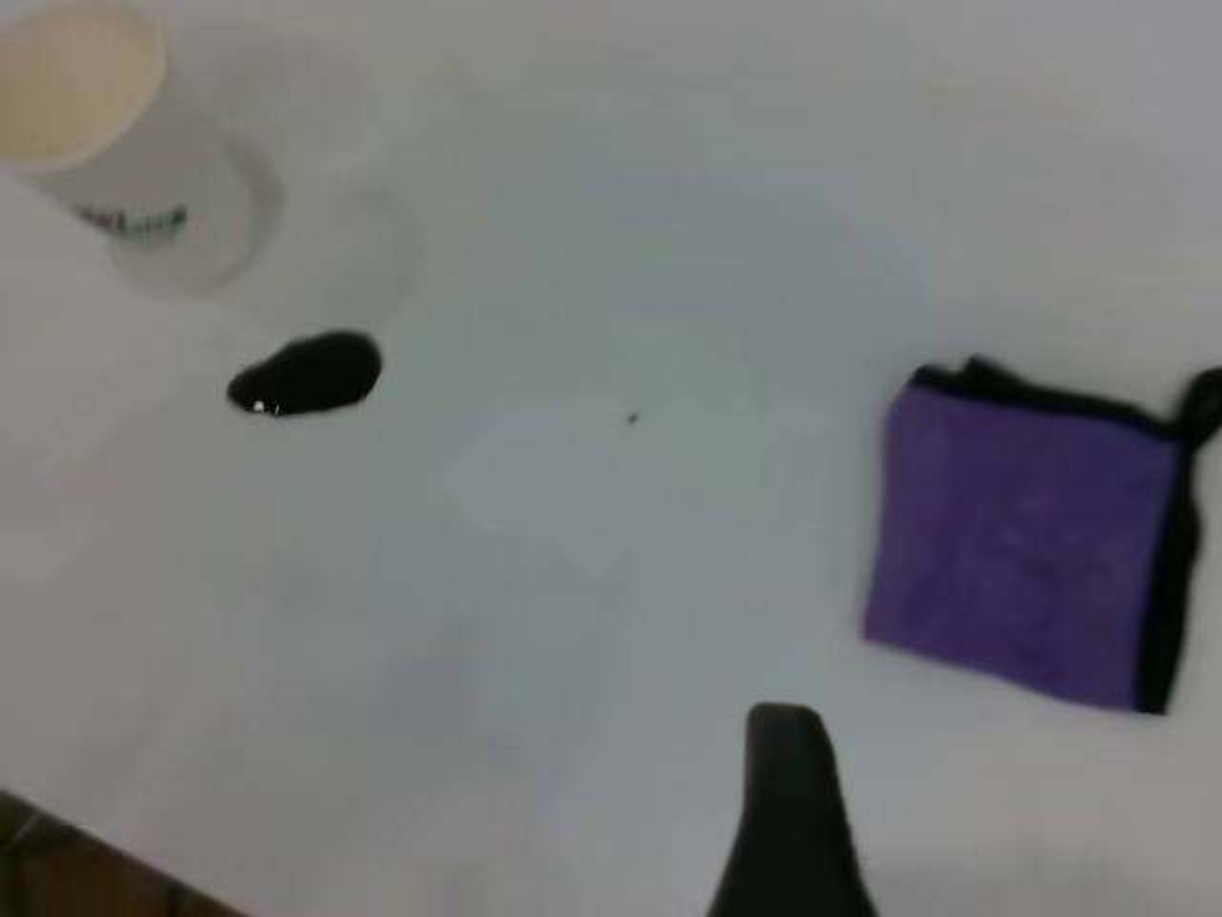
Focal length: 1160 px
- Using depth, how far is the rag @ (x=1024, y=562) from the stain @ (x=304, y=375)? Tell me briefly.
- Just about 317 mm.
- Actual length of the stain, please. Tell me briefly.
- Roughly 72 mm at its longest.
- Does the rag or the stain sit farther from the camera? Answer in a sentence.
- The more distant is the stain.
